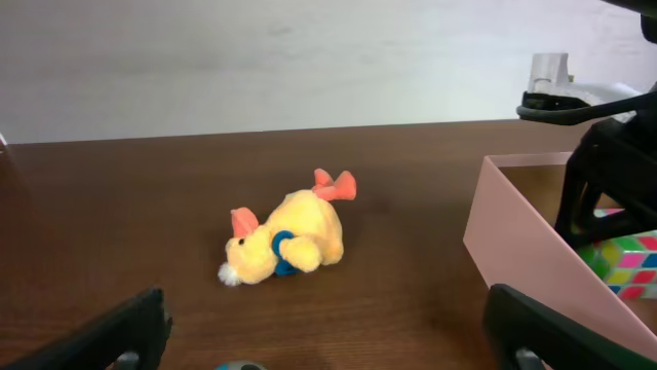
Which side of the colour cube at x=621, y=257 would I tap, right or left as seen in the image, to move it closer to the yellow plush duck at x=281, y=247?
right
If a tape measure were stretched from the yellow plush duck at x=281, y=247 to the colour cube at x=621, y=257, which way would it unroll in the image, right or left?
right
